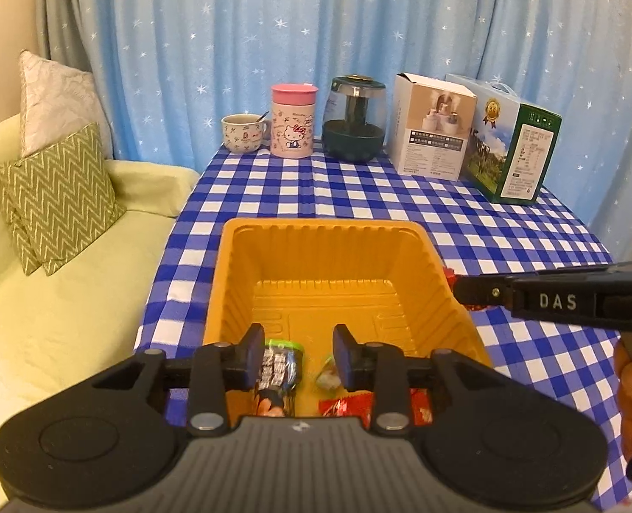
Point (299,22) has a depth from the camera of 68 cm.
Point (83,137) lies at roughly 77 cm from the camera.
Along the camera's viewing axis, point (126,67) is 81 cm out.
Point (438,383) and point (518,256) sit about 45 cm from each other.
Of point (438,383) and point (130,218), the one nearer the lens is point (438,383).
